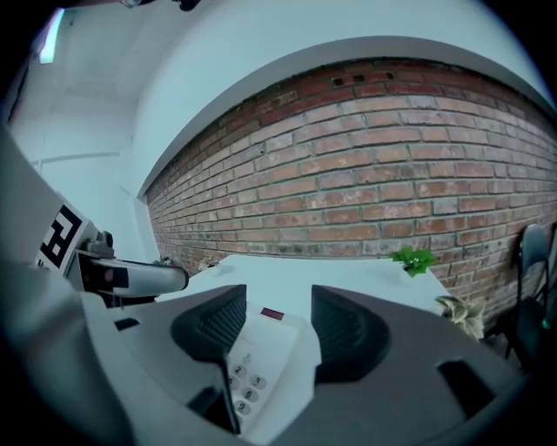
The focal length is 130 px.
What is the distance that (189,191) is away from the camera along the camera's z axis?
2.459 ft

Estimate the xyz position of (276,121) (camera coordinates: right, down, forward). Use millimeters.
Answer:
(-8, -370, 421)

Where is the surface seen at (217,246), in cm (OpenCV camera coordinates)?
(-35.3, 14.4, 71.1)

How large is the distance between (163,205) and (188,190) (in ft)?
1.930

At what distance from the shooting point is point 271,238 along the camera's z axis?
1.737 ft

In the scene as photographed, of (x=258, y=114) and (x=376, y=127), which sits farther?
(x=258, y=114)

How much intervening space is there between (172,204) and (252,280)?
986 mm

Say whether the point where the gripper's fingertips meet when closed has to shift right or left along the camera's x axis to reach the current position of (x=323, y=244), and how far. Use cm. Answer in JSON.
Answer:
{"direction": "right", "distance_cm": 16.2}

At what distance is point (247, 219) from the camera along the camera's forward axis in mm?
566

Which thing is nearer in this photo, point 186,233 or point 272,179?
point 272,179

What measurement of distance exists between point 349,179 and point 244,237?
0.482 m

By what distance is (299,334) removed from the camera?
14.2 cm

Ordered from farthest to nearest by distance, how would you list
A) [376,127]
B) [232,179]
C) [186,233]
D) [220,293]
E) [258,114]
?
[186,233]
[232,179]
[258,114]
[376,127]
[220,293]

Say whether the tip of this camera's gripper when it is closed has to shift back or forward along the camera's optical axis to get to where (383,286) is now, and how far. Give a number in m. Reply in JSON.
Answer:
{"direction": "forward", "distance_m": 0.142}

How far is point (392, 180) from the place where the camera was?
0.307 meters

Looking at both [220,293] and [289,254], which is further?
[289,254]

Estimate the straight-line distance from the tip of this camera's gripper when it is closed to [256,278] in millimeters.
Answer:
343

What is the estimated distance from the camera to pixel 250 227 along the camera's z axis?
0.569m

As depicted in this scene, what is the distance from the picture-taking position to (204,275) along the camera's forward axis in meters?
0.457

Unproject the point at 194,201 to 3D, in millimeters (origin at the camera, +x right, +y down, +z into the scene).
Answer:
(-524, -121, 737)

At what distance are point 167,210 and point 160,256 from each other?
38.54 inches

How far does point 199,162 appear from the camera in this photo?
653 mm

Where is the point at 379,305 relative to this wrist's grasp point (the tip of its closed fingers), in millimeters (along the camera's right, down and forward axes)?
(59, -10, -56)

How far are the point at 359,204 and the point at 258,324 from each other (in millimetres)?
398

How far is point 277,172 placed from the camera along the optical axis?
1.518ft

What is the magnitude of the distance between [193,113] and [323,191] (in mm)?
635

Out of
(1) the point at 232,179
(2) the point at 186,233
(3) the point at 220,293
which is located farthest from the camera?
(2) the point at 186,233
